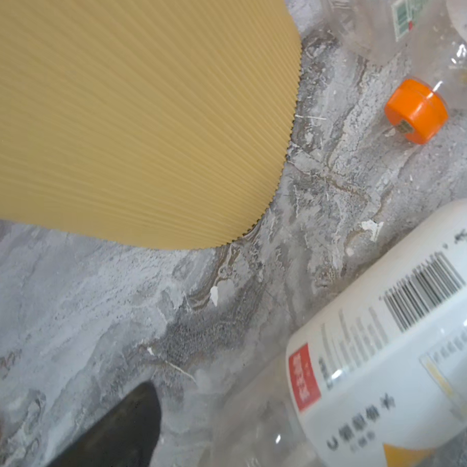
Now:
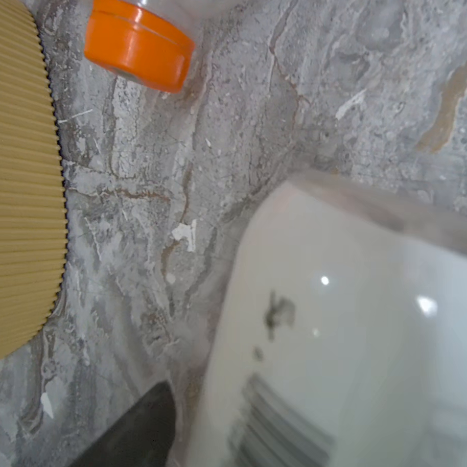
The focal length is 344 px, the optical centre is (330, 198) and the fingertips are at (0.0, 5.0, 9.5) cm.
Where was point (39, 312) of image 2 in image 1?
[235, 231]
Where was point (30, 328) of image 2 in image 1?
[223, 238]
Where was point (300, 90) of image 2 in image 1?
out of view
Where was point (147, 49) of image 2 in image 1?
[425, 115]
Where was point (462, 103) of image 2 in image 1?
out of view
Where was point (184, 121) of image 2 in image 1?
[397, 157]
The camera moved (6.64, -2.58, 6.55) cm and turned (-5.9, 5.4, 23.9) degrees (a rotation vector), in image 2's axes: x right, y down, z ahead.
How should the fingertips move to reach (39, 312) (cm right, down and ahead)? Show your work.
Match in image 1: (235, 231)
Lens distortion: small
Without the rotation = (235, 231) rotated by (5.9, -5.4, -23.9) degrees = (216, 240)
Parallax in x = 216 − 39 = 177 px
Pixels from centre = 216 − 330 = -114 px
Depth = (focal length × move right − pixels from centre × move ahead) ÷ parallax = (344 × 6.64 − (-114) × 6.55) ÷ 177 = (2284.16 − (-746.7)) ÷ 177 = 3030.86 ÷ 177 = 17.1 cm
Right of the camera ≈ -14.5 cm
Down from the camera ≈ 5.3 cm
Offset = (right, down, depth) − fingertips = (-14.5, 5.3, 17.1) − (0.0, 5.0, 9.5) = (-14.5, 0.3, 7.6) cm
Between the fingers? no
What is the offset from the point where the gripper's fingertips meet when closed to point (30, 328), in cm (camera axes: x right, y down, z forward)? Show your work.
Match in image 1: (223, 238)
Lens distortion: small
Without the rotation = (223, 238) rotated by (5.9, -5.4, -23.9) degrees = (208, 251)
Parallax in x = 208 − 30 = 178 px
Pixels from centre = 208 − 330 = -122 px
Depth = (focal length × move right − pixels from centre × move ahead) ÷ parallax = (344 × 6.64 − (-122) × 6.55) ÷ 178 = (2284.16 − (-799.1)) ÷ 178 = 3083.26 ÷ 178 = 17.3 cm
Right of the camera ≈ -15.1 cm
Down from the camera ≈ 6.1 cm
Offset = (right, down, depth) − fingertips = (-15.1, 6.1, 17.3) − (0.0, 5.0, 9.5) = (-15.1, 1.1, 7.8) cm
Between the fingers? no
